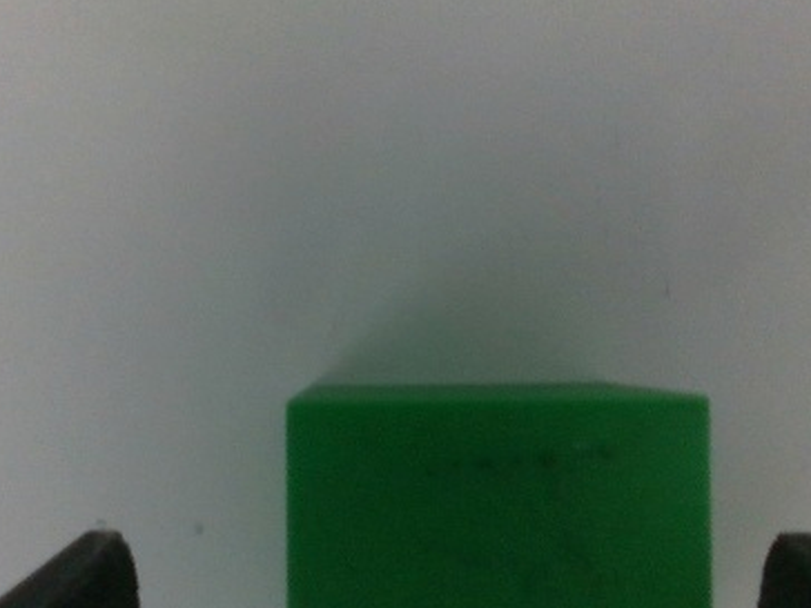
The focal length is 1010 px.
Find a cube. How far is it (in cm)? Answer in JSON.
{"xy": [497, 560], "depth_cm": 11.8}
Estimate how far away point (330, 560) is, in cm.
11.8
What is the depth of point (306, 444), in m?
0.119
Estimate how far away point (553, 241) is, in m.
0.170
